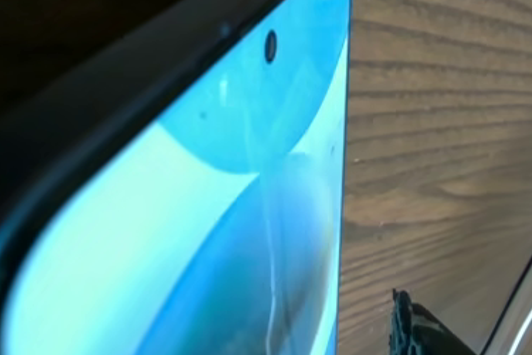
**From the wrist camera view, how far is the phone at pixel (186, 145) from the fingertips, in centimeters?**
Roughly 6cm

